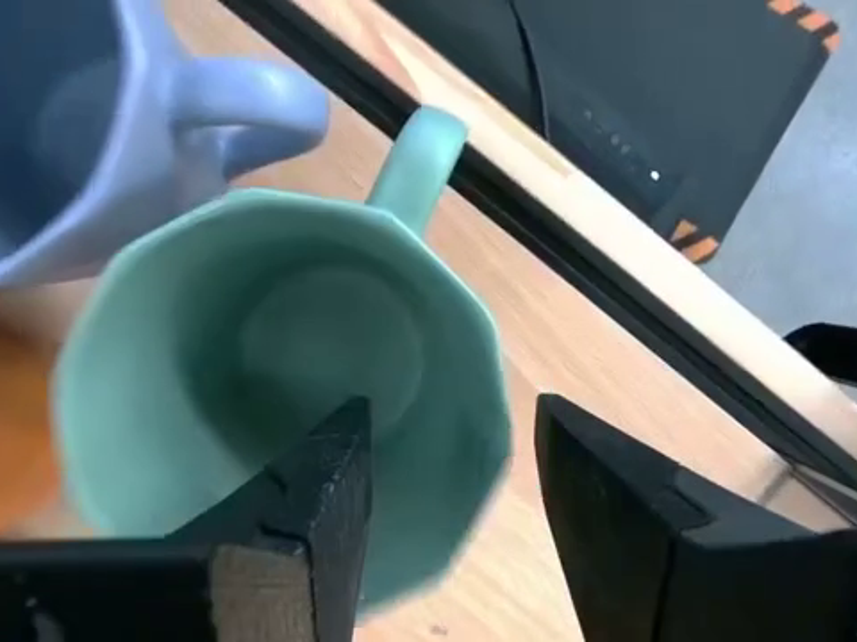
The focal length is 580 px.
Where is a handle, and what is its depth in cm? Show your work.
Pixel: (259, 98)
Edges: (172, 118), (327, 118)
Span in pixels = 327 - 172 = 155 px
True span ≈ 3.4 cm
Depth = focal length × true span / span in pixels = 580 × 3.4 / 155 = 12.7 cm
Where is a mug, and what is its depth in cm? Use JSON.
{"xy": [33, 127], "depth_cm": 18.2}
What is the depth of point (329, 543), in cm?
6.6
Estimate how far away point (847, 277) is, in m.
1.074
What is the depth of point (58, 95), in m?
0.182
